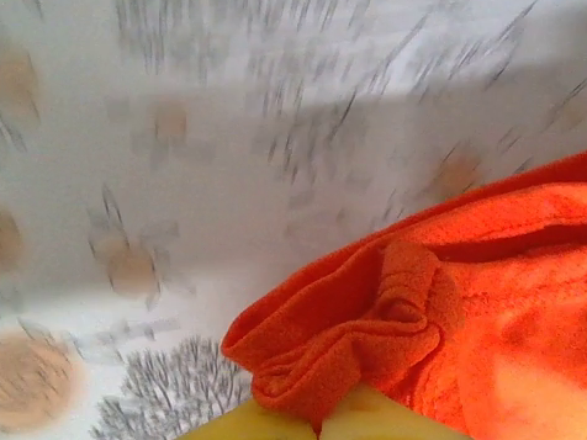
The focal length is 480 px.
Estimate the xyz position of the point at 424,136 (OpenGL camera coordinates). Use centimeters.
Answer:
(4.2, 2.6, -15.1)

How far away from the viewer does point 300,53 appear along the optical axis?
142mm

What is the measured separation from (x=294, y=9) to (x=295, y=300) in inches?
3.60

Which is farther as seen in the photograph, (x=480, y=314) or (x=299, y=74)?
(x=299, y=74)

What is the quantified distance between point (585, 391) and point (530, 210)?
0.151 ft

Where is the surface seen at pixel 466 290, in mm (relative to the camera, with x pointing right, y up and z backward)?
(38, -15, -103)

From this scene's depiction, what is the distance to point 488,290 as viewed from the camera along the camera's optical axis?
104 millimetres

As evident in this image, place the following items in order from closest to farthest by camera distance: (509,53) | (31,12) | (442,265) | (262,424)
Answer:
(262,424) < (442,265) < (31,12) < (509,53)

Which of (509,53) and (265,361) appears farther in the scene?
(509,53)

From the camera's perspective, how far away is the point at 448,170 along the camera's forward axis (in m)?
0.153

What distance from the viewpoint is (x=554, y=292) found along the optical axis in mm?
106

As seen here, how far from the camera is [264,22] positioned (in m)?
0.140

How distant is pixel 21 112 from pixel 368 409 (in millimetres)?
115

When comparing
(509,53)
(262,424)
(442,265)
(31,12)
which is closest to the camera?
(262,424)

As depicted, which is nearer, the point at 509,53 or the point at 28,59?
the point at 28,59

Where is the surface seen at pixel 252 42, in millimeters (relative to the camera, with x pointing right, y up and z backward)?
(-12, 51, -140)

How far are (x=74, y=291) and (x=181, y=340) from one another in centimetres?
3.2

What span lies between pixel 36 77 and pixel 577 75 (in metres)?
0.168

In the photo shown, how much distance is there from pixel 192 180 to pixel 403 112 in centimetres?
6.8

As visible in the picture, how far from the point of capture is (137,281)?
0.136 meters

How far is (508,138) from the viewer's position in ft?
0.514

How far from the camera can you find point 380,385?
0.281 ft

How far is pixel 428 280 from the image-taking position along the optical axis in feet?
0.317
